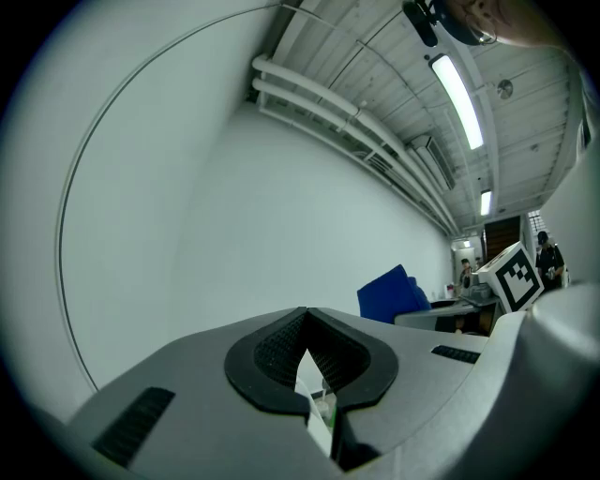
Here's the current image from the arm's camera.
How far apart, point to point, are the spot at (x=182, y=302) and the spot at (x=277, y=234) in m? Leave out the unit. -> 0.787
Where in the image do you see any white ceiling pipes, and how far from the camera (in m)? -> (x=328, y=114), 1.108 m
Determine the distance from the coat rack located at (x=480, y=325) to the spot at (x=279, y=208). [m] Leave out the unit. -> coat rack not found
